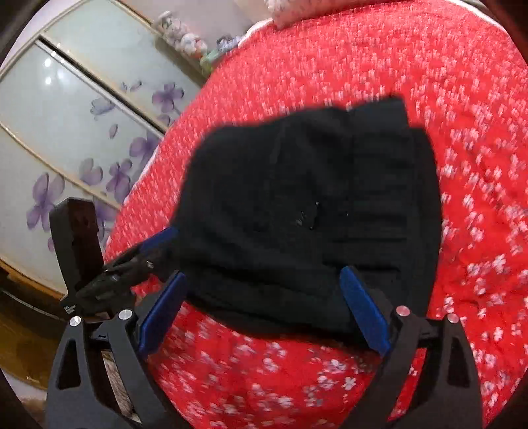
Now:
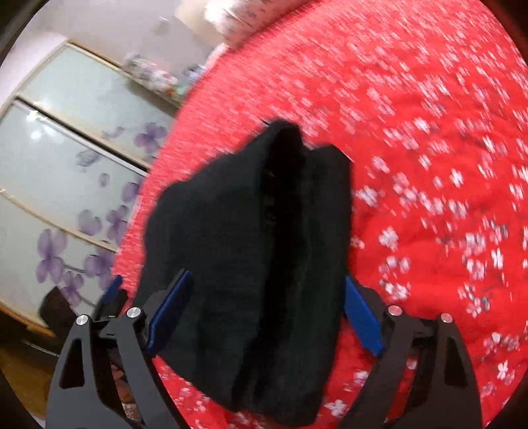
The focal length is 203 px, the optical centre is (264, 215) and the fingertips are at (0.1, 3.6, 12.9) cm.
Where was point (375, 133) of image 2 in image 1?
[444, 130]
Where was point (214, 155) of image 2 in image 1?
[268, 113]
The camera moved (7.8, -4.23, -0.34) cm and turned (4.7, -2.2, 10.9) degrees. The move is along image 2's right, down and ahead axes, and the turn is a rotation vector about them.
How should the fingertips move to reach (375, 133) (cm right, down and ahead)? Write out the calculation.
Match in image 1: (444, 130)
Lens distortion: too large to triangulate
Depth ≈ 13.0 cm
Right of the camera ≈ 8.6 cm
Down from the camera ≈ -6.3 cm
From the fingertips = (right, down, depth) − fingertips = (8.6, -6.3, 13.0) − (0.1, 3.6, 12.9) = (8.5, -9.9, 0.1) cm
Between the fingers? no
